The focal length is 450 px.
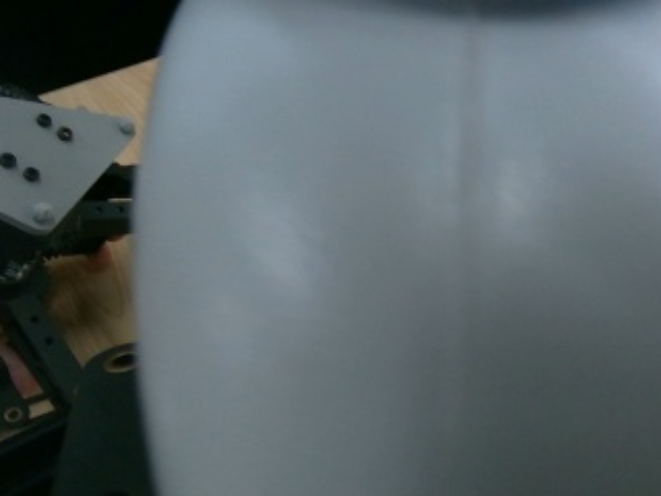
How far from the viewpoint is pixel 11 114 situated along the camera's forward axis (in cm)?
14.8

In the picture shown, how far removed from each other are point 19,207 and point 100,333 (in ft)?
0.400

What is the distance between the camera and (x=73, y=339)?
244 mm

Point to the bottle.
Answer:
(459, 257)

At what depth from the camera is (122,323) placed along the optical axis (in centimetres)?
25.0

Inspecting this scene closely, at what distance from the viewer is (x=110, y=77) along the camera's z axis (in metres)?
0.408

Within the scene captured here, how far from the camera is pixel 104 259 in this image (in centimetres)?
27.4

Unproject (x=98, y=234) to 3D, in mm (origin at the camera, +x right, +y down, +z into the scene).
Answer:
(-112, -6, 221)

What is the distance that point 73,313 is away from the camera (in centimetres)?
25.5

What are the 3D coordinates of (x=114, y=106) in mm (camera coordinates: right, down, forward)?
(-179, -118, 380)

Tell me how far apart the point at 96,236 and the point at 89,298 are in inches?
2.18

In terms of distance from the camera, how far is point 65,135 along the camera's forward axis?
6.18 inches

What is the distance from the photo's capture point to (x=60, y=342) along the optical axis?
179mm
